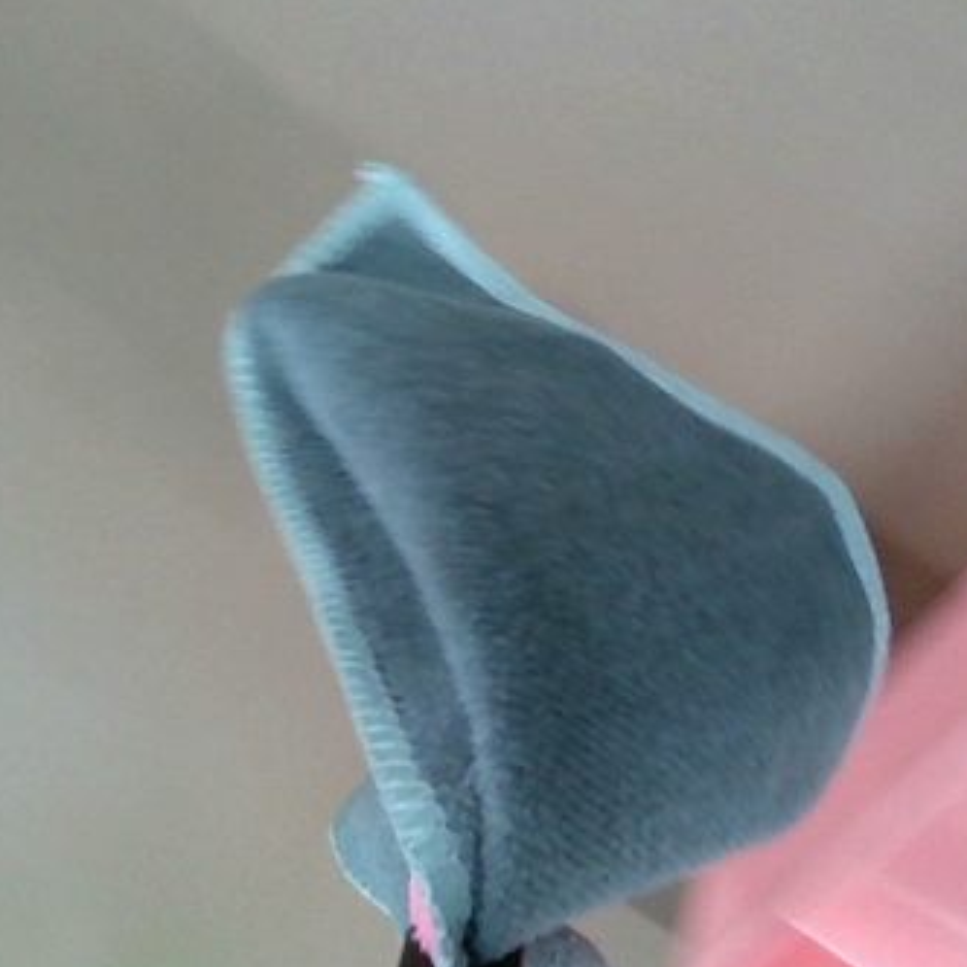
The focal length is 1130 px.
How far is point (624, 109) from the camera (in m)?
0.371
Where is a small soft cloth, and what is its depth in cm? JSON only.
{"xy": [592, 592], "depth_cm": 15.5}
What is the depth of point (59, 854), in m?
0.549
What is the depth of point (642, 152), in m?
0.376
